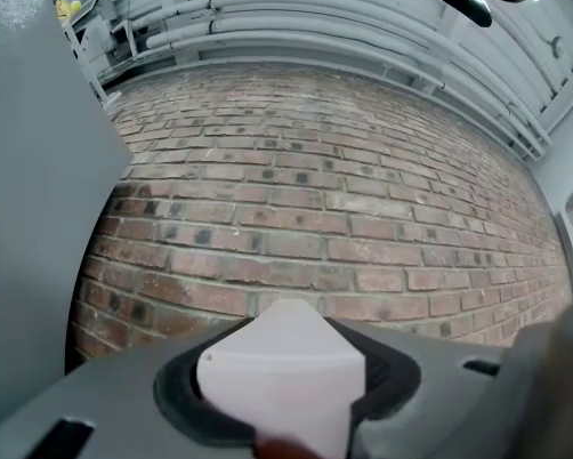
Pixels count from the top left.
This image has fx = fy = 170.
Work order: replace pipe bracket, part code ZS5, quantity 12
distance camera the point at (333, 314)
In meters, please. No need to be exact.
Around 0.29 metres.
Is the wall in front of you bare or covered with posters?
The wall is bare, with no posters on it.
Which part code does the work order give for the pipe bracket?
The part code is ZS5.
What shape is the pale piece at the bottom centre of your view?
Roughly hexagonal, with a blunt top
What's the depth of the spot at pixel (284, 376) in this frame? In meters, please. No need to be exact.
Around 0.05 metres.
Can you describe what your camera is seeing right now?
I see a reddish-brown brick wall with white pipes running above it, a plain grey surface on the left, and a pale piece in a dark surround at the bottom.
